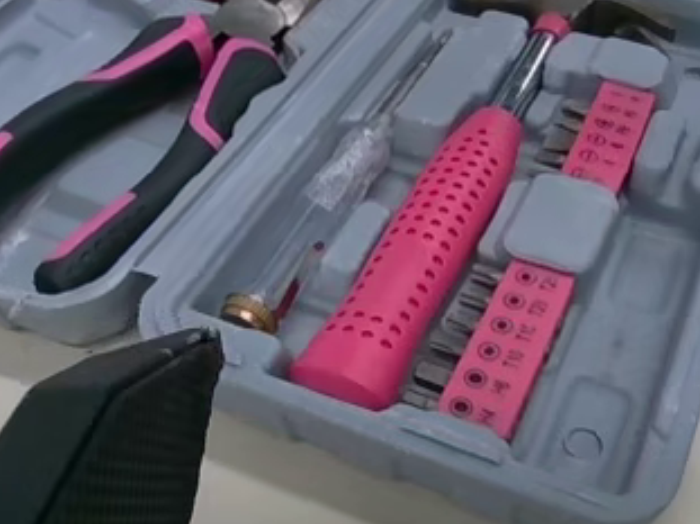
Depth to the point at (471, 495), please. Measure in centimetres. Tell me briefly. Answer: Somewhere near 16.8 cm.
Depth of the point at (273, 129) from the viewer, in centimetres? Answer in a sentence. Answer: I'd say 24.0 cm.
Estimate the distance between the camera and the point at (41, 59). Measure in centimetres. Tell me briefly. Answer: About 27.7 cm from the camera.
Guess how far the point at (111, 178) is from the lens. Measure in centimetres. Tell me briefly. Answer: Somewhere near 23.9 cm.
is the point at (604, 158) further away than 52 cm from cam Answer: no
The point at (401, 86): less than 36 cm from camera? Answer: yes
